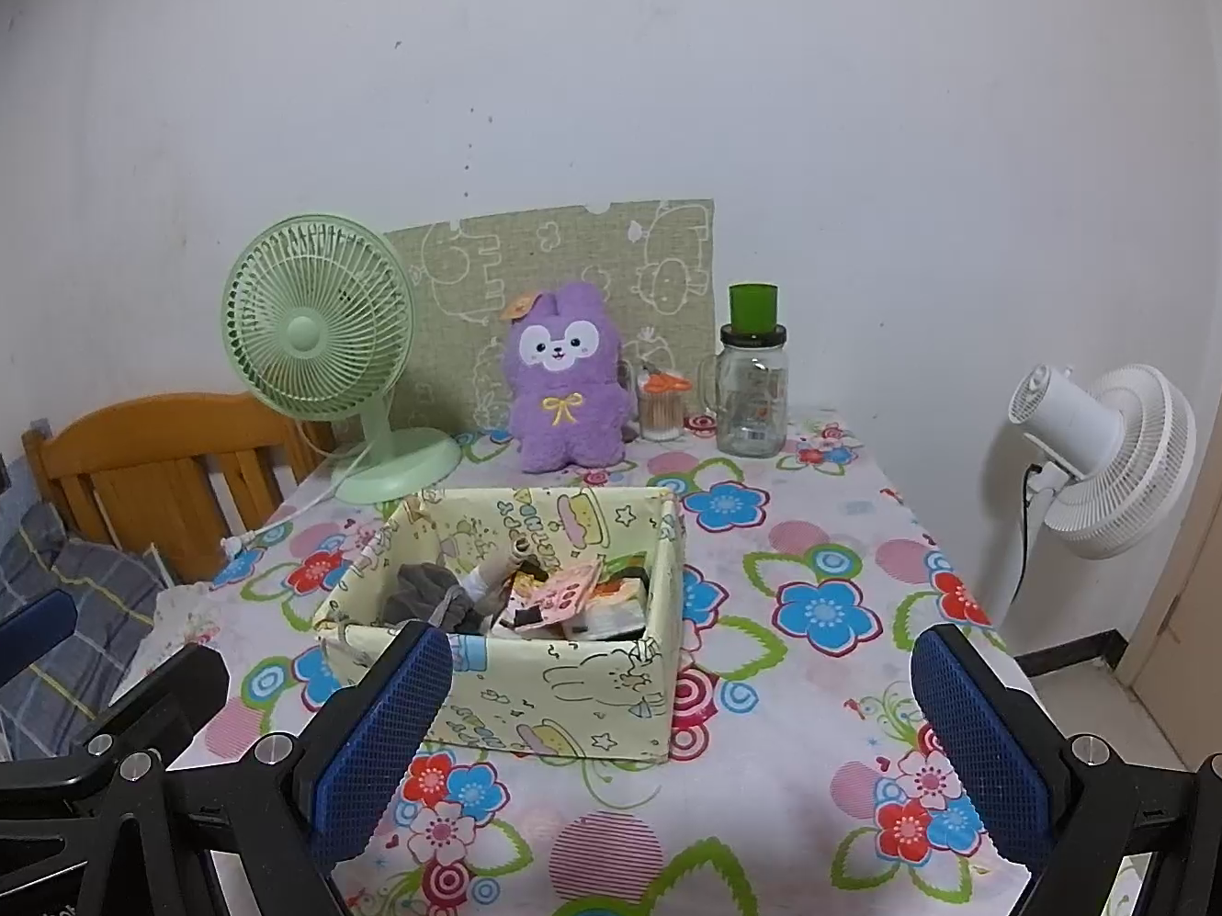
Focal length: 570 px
Input: With respect to the flowered cloth at pixel [804, 873], is the purple plush toy at pixel [570, 408] on the right or the left as seen in the photo? Return JSON.
Output: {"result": "left"}
Input: Horizontal direction for moving the flowered cloth at pixel [804, 873] to the pale yellow fabric box at pixel [518, 695]? (left/right)
Return JSON.
Output: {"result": "left"}
Input: Which direction, right or left, would a robot push the white fan at pixel [1121, 441] to get it to the flowered cloth at pixel [804, 873]? Return JSON.
Output: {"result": "left"}
Input: Which way in the image, up or down, should the robot move the pale yellow fabric box at pixel [518, 695] to put it at the white fan at pixel [1121, 441]? Return JSON.
Output: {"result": "up"}
Input: Tell me whether the purple plush toy at pixel [570, 408] needs to go down or up in the image to reach the pale yellow fabric box at pixel [518, 695]. Return JSON.
Output: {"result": "down"}
Input: With respect to the picture, does the flowered cloth at pixel [804, 873] head down or up to reach the purple plush toy at pixel [570, 408]? Return JSON.
Output: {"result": "up"}
Input: So to get the white fan at pixel [1121, 441] to the pale yellow fabric box at pixel [518, 695], are we moving it closer to the camera or farther from the camera? Return JSON.
Output: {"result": "closer"}
